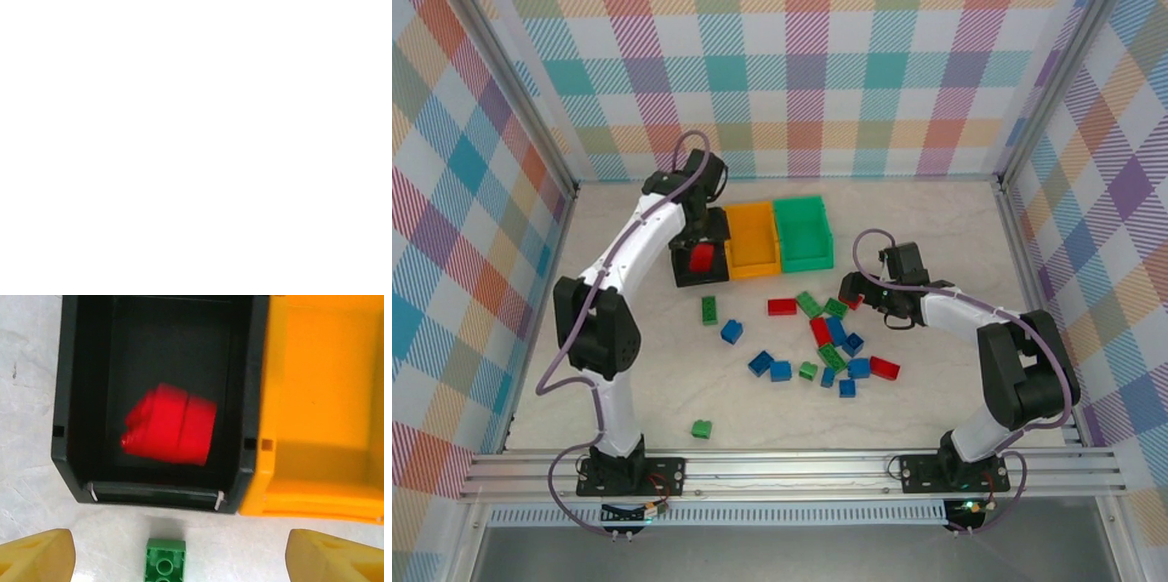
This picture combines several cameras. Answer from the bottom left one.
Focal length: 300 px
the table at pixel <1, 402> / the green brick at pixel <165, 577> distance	200 millimetres.
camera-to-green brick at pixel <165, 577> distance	237 millimetres.
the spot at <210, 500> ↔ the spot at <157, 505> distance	40 millimetres.
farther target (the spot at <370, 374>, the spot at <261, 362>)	The spot at <370, 374>.
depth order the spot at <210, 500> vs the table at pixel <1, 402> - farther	The table at pixel <1, 402>.
